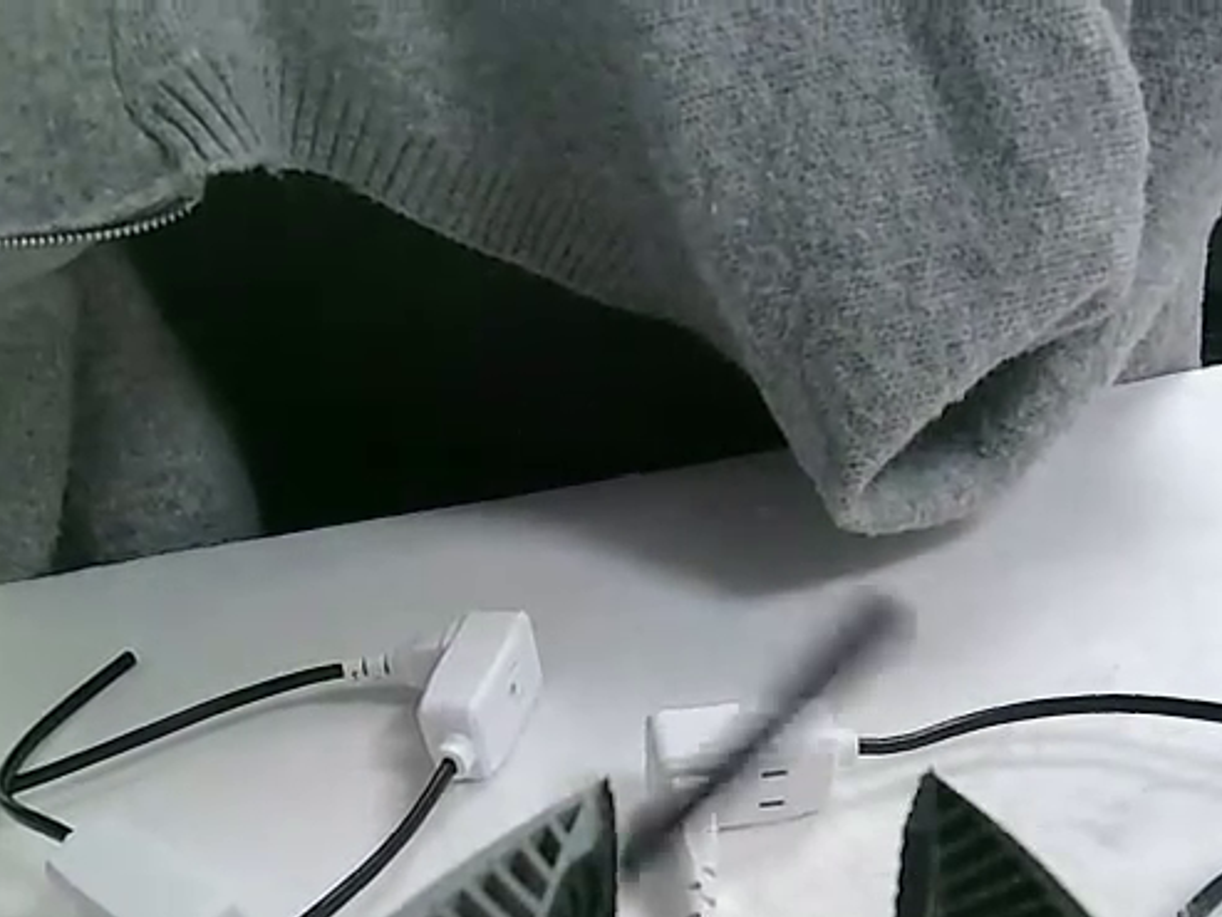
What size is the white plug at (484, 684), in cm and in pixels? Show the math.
True span ≈ 4.1 cm
Opposite edges: (453, 760), (514, 614)
Span in the image = √((514 - 453)² + (760 - 614)²) = 158 px
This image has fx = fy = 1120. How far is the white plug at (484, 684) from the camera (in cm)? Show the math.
Distance from the camera = focal length × true span / span in the image = 1120 × 4.1 / 158 = 29.1 cm
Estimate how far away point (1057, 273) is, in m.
0.29
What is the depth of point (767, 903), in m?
0.24
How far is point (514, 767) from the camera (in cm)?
27.7
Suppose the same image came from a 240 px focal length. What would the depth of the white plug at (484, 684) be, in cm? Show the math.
Distance from the camera = focal length × true span / span in the image = 240 × 4.1 / 158 = 6.2 cm
